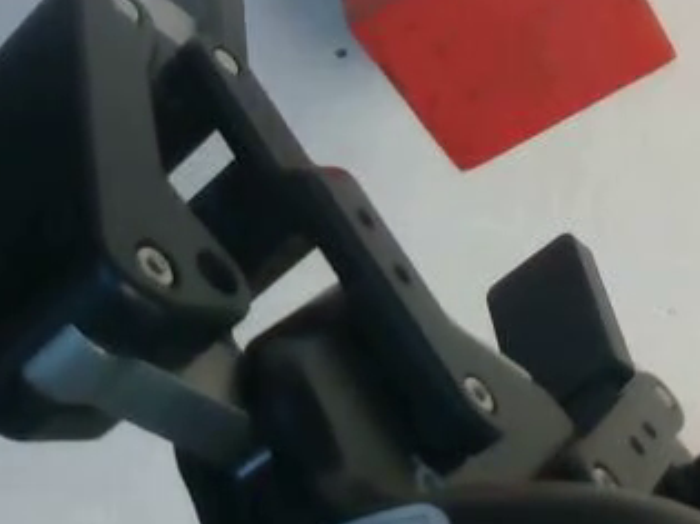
Say the depth of the point at (238,436).
a. 8.2 inches b. 5.7 inches
b
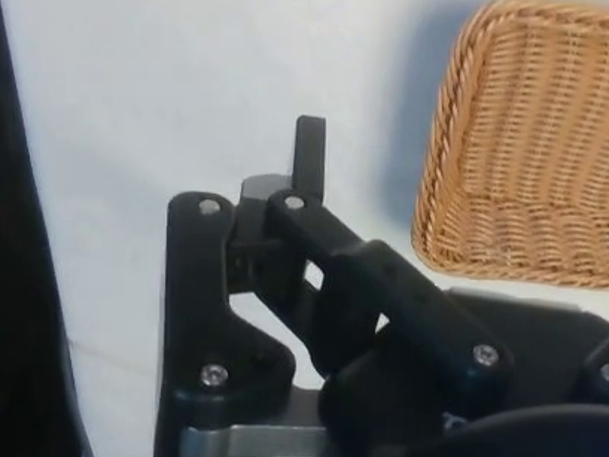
Say the depth of the point at (139,14).
a. 22.4 inches b. 40.1 inches
a
